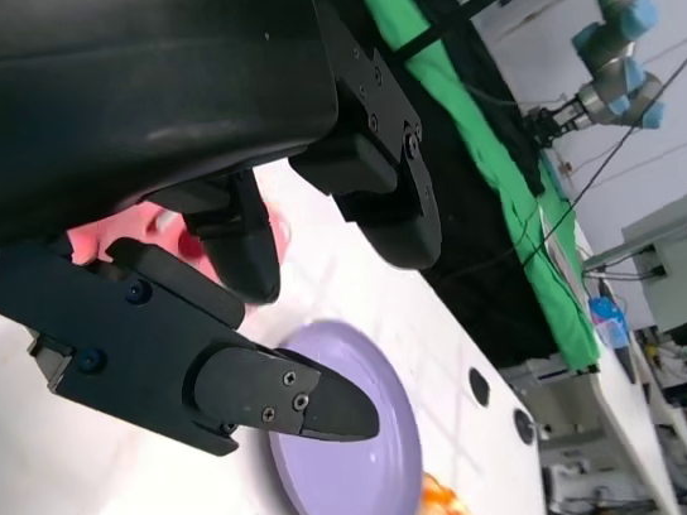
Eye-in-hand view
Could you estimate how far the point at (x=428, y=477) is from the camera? 0.476 metres.
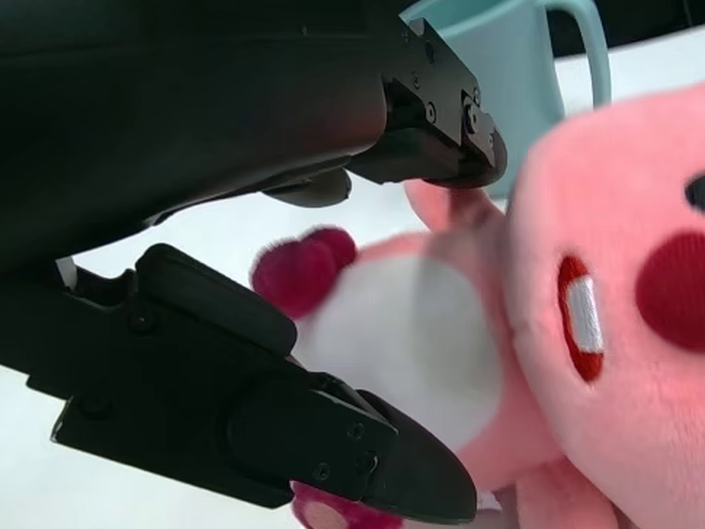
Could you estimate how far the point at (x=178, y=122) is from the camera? 0.063 metres.
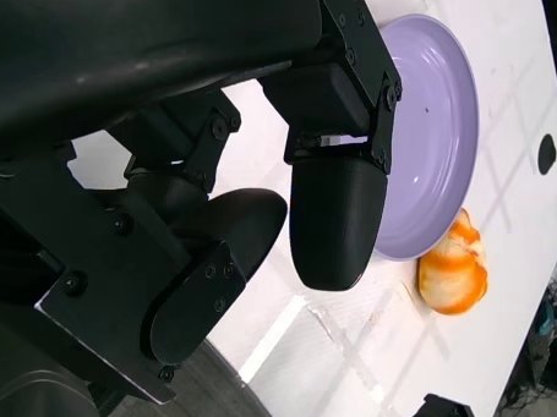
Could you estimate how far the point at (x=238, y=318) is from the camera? 0.320 metres.
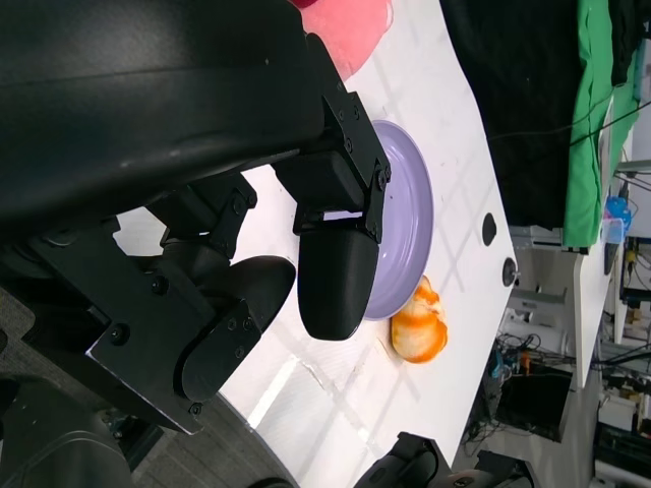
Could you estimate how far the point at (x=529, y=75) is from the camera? 0.805 metres.
